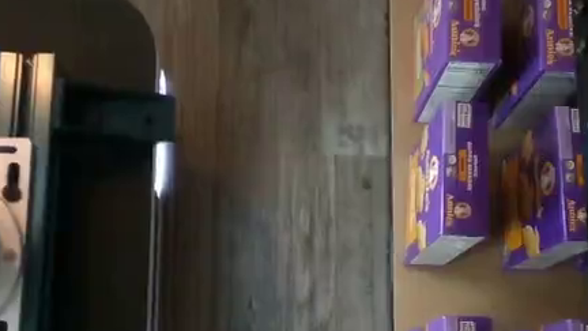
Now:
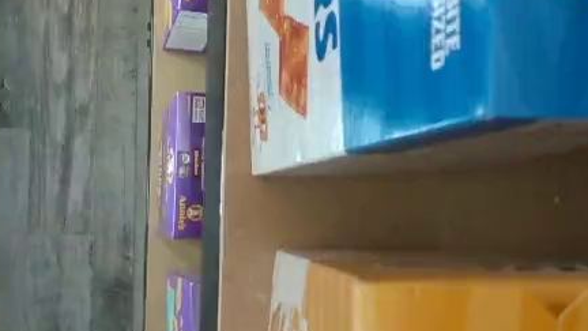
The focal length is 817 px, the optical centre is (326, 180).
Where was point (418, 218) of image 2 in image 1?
out of view
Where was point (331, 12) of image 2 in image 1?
out of view
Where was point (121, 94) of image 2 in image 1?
[360, 310]
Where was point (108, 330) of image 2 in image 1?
out of view
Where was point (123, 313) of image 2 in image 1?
out of view
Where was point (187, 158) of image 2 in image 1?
out of view
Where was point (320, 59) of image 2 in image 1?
out of view
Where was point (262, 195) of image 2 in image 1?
out of view
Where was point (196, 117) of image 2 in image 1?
out of view
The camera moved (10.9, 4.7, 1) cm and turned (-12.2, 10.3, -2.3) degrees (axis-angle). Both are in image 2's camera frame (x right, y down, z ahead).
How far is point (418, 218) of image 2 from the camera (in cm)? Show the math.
Match in image 1: out of view, so can't triangulate
Estimated depth ≈ 34.2 cm
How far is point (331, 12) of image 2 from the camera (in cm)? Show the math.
Match in image 1: out of view, so can't triangulate
Estimated depth ≈ 20.5 cm
